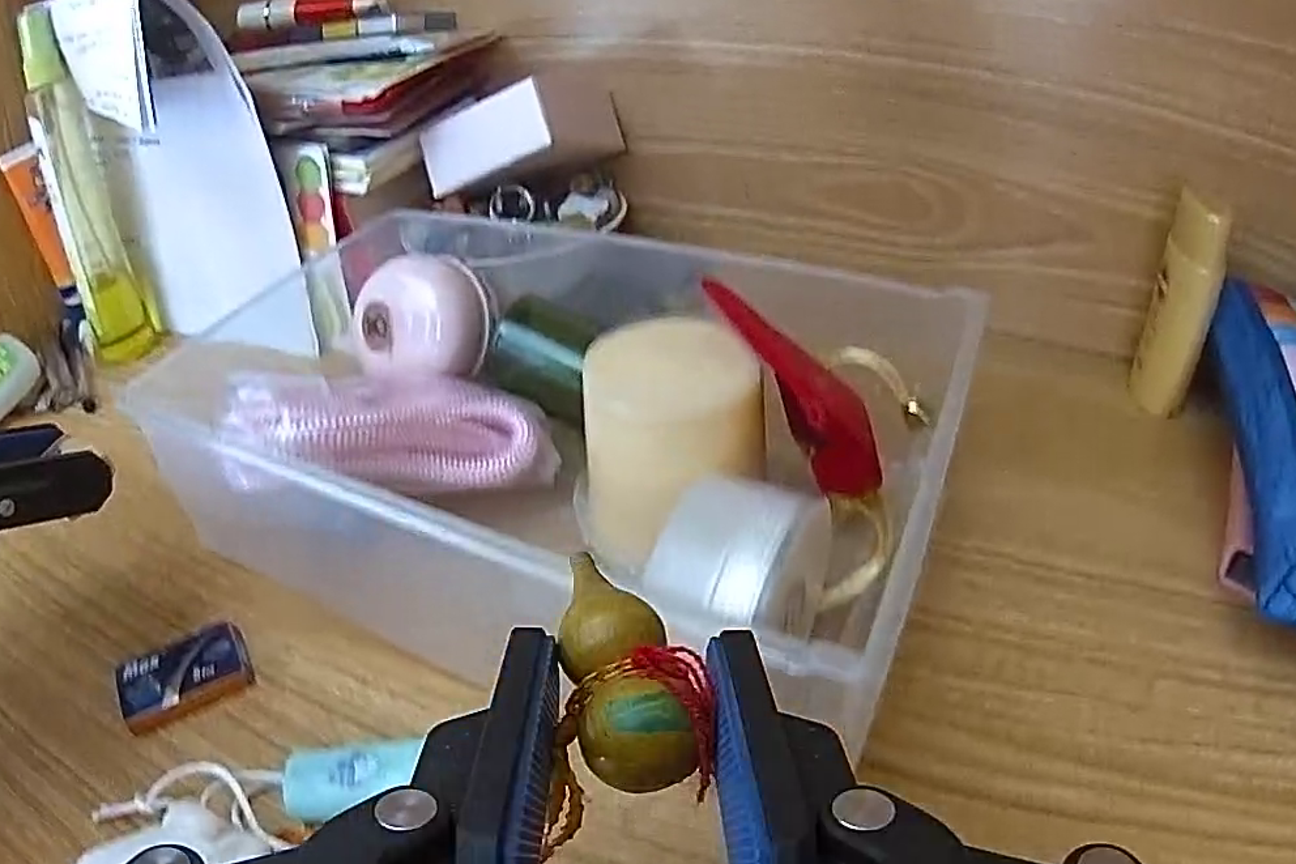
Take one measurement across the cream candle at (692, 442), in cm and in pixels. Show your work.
Physical size ≈ 5.3 cm
Opposite edges: (586, 447), (765, 439)
Apparent size = √((765 − 586)² + (447 − 439)²) = 179 px
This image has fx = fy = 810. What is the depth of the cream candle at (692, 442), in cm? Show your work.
Depth = focal length × physical size / apparent size = 810 × 5.3 / 179 = 24.0 cm
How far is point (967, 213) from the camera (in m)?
0.349
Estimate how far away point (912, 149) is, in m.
0.342
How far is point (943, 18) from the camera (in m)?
0.299
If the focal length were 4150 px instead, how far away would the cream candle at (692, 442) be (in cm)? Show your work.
Depth = focal length × physical size / apparent size = 4150 × 5.3 / 179 = 122.9 cm
